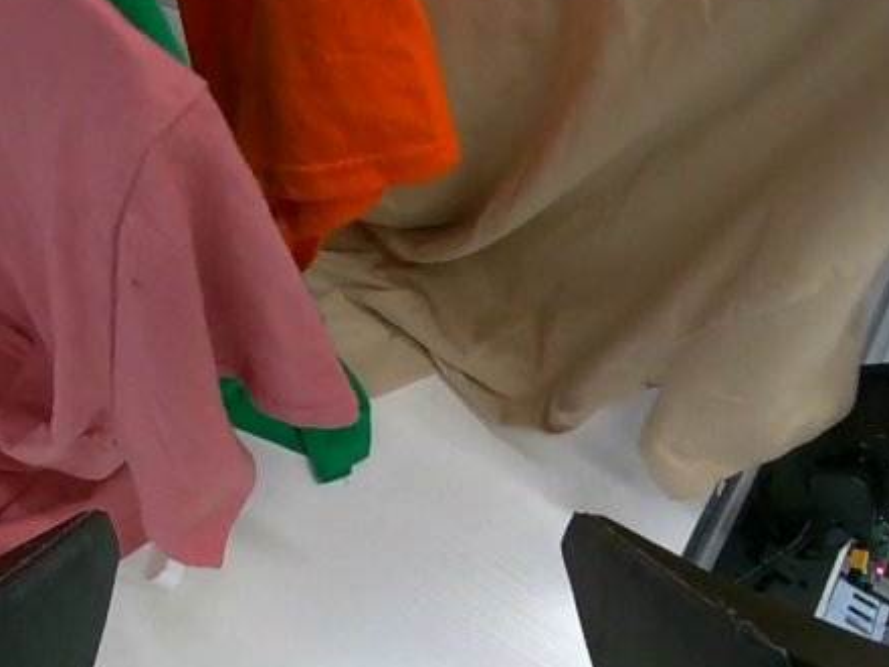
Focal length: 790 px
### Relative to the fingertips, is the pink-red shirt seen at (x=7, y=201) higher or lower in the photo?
Higher

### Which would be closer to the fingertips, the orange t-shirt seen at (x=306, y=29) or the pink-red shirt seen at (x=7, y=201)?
The pink-red shirt

